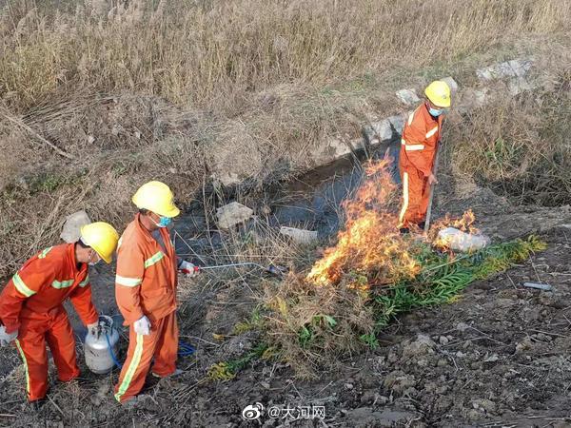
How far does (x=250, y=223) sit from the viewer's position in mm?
7266

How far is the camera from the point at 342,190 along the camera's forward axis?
817cm

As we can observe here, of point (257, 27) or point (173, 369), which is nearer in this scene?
point (173, 369)

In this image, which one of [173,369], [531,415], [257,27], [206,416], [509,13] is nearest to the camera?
[531,415]

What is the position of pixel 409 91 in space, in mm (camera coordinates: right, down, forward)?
(2203, -2169, 9844)

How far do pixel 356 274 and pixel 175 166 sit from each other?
4.20 m

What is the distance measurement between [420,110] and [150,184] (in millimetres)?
3314

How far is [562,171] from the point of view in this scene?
712cm

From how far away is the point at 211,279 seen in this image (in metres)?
5.73

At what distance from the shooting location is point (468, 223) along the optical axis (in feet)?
19.0

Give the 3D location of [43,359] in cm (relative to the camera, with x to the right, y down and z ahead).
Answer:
(-187, 113, 429)

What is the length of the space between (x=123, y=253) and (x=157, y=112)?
5.09m

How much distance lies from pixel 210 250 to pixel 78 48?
4.14 m

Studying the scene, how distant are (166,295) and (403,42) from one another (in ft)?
27.4

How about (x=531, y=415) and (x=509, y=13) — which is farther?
(x=509, y=13)

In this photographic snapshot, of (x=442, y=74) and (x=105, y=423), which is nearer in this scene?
(x=105, y=423)

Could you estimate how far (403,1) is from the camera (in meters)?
11.6

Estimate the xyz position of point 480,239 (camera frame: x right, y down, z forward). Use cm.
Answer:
(180, 23, 514)

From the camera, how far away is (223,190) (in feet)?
26.3

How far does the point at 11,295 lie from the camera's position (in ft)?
12.8

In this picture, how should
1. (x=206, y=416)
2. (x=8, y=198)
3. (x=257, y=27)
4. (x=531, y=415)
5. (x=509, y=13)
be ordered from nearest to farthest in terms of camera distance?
(x=531, y=415)
(x=206, y=416)
(x=8, y=198)
(x=257, y=27)
(x=509, y=13)

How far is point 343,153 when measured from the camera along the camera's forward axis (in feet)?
29.5

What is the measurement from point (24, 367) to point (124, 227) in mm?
2764
